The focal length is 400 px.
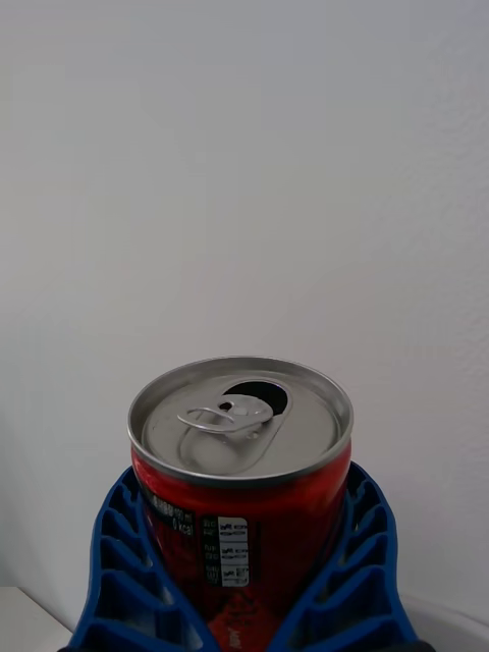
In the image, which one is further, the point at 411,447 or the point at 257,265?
the point at 257,265

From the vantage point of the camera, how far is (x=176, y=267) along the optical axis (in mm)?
288

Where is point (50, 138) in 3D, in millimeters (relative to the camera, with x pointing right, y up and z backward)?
(-169, 166, -347)

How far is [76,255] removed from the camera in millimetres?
359

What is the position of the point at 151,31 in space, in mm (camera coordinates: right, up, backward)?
(-60, 193, -257)

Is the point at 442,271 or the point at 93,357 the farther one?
the point at 93,357

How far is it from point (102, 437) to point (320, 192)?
1.042 feet

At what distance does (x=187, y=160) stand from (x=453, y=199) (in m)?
0.164

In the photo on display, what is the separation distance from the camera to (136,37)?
0.266m

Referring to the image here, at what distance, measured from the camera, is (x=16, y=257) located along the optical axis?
1.401 feet

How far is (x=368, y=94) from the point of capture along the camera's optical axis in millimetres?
189

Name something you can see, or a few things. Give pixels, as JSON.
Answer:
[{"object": "can", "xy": [239, 479]}]

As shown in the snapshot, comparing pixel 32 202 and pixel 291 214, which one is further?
pixel 32 202

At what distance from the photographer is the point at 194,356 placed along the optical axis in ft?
0.965

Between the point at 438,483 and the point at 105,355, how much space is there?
28.3 centimetres

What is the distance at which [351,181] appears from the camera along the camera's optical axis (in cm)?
20.2

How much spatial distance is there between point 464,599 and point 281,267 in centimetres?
20.1

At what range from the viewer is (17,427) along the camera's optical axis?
0.523 meters
